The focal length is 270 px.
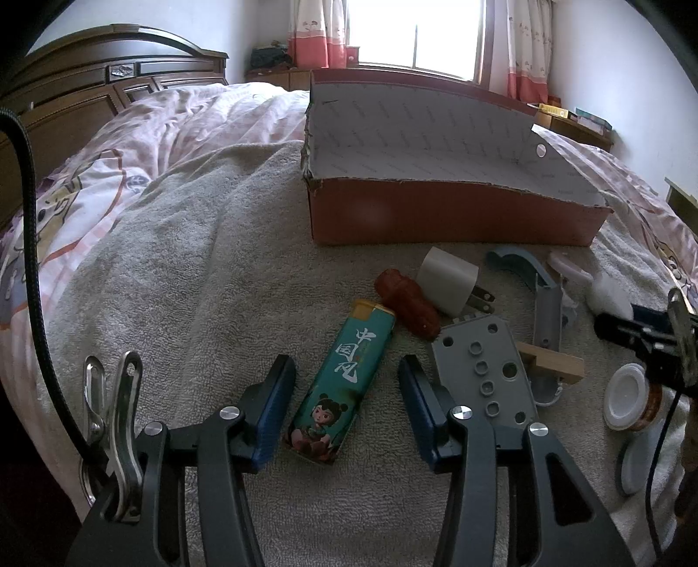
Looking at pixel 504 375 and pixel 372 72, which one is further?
pixel 372 72

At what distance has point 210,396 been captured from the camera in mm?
103

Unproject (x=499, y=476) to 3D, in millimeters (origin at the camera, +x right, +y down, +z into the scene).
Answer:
(67, 82, 85)

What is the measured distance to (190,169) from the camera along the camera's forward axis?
0.251m

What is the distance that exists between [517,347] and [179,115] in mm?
696

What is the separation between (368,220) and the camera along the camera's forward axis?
15.5cm

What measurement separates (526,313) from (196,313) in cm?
19.1

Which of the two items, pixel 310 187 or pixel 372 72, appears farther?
pixel 372 72

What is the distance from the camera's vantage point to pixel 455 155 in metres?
0.267

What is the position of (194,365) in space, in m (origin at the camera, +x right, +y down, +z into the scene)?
(-0.074, 0.034, 0.110)

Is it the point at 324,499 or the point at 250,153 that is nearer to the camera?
the point at 324,499

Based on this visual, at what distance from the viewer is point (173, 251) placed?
0.493 feet

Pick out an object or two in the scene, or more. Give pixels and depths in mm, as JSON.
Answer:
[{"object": "grey towel", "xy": [196, 262], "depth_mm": 150}, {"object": "red cardboard box", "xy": [454, 218], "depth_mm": 156}, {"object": "green lighter", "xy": [338, 384], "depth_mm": 106}]

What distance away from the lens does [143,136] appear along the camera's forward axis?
313 mm

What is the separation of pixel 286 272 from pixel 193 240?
7.7cm

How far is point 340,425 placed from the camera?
97mm

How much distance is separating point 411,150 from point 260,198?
0.177 meters

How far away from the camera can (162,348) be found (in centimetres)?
11.1
